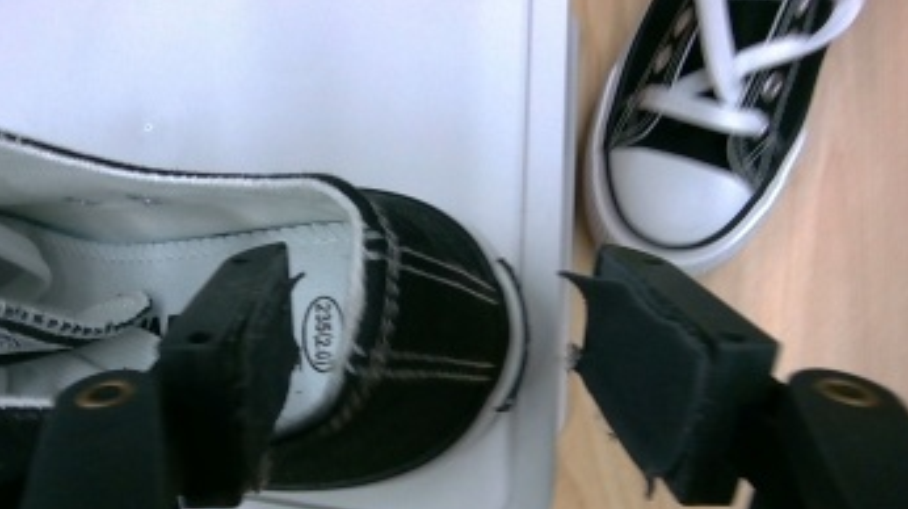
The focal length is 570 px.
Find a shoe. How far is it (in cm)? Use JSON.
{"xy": [696, 140], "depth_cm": 24.7}
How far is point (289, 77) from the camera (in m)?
0.180
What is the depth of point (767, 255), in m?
0.279
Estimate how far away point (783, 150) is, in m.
0.247
